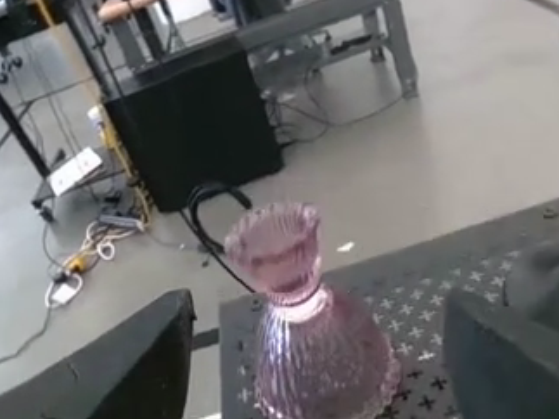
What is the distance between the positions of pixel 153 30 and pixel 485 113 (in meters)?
1.579

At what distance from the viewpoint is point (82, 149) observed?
3110 millimetres

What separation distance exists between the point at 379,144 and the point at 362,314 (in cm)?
224.6

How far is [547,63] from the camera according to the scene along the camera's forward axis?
2.555m

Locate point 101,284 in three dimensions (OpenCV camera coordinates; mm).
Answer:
(-710, 300, 2214)

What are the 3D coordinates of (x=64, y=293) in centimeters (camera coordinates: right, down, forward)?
(-86.8, 34.0, 224.1)

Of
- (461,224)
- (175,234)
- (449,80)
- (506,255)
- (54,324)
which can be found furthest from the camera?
(449,80)

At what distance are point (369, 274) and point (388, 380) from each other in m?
0.080

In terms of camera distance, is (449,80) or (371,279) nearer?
(371,279)

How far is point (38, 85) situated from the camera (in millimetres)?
4311

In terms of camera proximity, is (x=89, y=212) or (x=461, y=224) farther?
(x=89, y=212)

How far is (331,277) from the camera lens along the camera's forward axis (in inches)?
12.67

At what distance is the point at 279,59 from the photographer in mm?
2805

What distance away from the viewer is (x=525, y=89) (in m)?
2.424

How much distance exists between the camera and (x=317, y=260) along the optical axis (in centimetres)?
22.5

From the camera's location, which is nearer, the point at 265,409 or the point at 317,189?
the point at 265,409

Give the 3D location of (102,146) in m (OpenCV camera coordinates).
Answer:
(-0.926, -0.330, 2.928)

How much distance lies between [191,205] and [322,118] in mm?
994

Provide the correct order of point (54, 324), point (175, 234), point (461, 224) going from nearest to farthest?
point (461, 224) < point (54, 324) < point (175, 234)

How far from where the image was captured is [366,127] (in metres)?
2.591

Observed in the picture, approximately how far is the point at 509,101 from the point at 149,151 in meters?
1.519

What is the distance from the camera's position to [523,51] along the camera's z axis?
272.2 cm

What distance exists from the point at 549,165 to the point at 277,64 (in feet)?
4.527
